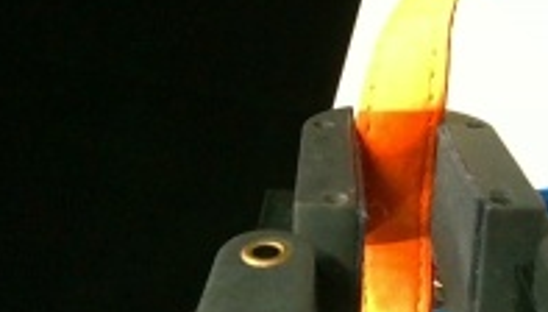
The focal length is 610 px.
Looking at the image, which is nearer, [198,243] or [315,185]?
[315,185]

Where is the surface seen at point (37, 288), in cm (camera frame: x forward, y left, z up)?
(123.3, 44.8, -25.1)

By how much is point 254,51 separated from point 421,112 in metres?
1.107

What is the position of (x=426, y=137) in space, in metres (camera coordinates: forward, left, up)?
(0.110, -0.029, 0.003)

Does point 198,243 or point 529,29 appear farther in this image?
point 198,243

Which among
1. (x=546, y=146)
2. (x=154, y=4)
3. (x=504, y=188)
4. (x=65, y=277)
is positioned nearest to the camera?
(x=504, y=188)

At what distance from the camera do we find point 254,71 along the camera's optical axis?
1.211 m

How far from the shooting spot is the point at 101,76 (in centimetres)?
112.1

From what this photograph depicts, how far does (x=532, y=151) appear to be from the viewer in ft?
1.310

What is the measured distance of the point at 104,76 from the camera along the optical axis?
112.2cm

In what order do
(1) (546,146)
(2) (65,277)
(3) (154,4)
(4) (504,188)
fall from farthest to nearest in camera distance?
(2) (65,277)
(3) (154,4)
(1) (546,146)
(4) (504,188)

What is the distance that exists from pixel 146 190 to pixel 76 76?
261 millimetres

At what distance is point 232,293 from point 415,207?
57 mm

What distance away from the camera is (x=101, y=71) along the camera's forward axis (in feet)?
3.668

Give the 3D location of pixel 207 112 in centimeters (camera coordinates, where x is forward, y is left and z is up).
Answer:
(121.2, 12.7, 8.7)

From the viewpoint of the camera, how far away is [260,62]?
3.961ft

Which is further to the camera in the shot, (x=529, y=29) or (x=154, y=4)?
(x=154, y=4)

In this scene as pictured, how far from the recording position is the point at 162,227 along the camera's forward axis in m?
1.271

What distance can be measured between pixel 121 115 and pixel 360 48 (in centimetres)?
67.5

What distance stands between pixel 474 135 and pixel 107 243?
1.215 meters

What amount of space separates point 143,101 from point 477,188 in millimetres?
1121

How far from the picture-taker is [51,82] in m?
1.097

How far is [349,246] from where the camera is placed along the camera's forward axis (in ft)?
0.261
